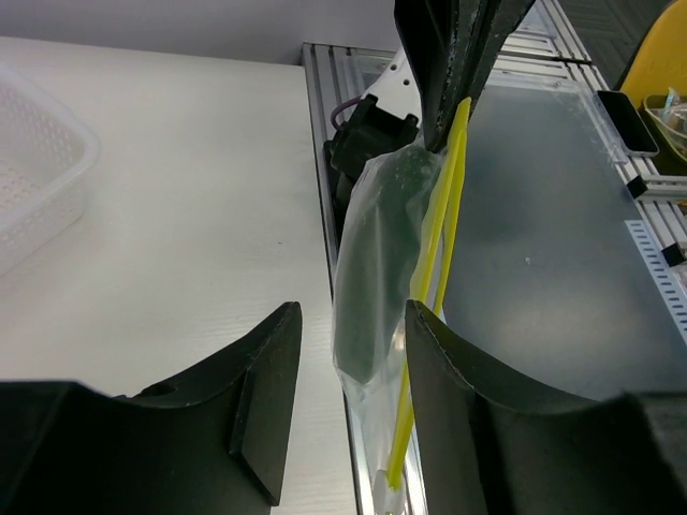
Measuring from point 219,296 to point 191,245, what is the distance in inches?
2.78

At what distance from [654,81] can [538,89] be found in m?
0.803

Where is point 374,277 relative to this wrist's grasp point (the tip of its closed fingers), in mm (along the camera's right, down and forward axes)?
(11, -10, 50)

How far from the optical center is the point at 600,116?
2.480 ft

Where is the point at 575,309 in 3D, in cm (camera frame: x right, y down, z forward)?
(29.6, 6.7, 54.2)

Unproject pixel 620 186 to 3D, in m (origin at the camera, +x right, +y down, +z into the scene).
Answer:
(0.446, -0.118, 0.681)

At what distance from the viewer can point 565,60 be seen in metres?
0.830

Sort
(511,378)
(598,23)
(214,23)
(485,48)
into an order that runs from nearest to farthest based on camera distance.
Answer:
1. (511,378)
2. (485,48)
3. (214,23)
4. (598,23)

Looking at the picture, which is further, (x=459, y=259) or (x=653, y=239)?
(x=653, y=239)

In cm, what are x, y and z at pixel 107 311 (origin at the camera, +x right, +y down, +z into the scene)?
(-24.1, 5.3, 41.5)

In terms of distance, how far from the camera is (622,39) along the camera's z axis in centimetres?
275.4

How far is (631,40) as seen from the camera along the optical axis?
277.2cm

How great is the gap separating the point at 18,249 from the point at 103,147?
0.564ft

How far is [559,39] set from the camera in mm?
866

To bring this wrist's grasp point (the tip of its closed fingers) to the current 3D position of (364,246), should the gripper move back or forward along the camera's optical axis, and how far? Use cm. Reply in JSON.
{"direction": "forward", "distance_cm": 5.3}

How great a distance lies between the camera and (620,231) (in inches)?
24.84

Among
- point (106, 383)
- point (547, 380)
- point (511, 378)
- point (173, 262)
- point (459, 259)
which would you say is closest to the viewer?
point (511, 378)

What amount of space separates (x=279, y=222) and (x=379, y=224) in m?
0.334

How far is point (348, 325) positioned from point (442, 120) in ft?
0.373

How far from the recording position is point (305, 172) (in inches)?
21.85

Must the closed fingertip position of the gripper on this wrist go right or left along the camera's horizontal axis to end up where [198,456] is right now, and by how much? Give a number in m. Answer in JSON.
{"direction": "left", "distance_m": 0.021}

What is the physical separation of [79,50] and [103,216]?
0.277 metres

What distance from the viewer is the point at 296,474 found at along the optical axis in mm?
385

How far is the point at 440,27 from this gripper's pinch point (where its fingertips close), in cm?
11.3

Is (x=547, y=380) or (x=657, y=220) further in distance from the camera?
(x=657, y=220)

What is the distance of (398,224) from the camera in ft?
0.601
